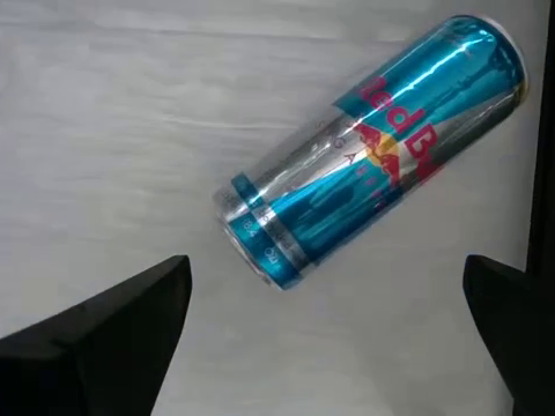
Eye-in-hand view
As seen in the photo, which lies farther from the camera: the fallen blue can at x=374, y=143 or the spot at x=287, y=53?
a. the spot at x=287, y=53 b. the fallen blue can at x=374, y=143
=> a
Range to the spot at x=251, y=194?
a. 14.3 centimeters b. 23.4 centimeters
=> a
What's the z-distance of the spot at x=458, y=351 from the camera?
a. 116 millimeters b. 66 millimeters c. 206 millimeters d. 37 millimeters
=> c
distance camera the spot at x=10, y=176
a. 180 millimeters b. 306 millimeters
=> a
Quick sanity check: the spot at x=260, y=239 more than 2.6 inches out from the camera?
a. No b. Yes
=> b
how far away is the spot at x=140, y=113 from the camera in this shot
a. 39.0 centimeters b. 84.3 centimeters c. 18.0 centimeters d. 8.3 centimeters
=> c
